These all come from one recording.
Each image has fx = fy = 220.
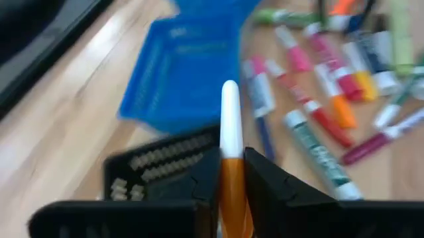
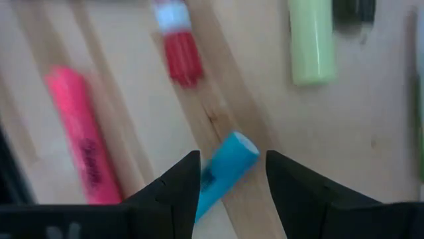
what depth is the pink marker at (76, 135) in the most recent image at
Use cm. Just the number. 12.7
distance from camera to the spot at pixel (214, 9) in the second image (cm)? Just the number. 11.3
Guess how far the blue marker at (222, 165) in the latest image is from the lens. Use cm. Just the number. 10.6
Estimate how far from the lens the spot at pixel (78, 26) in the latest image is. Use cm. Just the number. 13.4
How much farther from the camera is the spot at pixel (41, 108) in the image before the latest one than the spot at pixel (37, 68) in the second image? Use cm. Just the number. 17.1
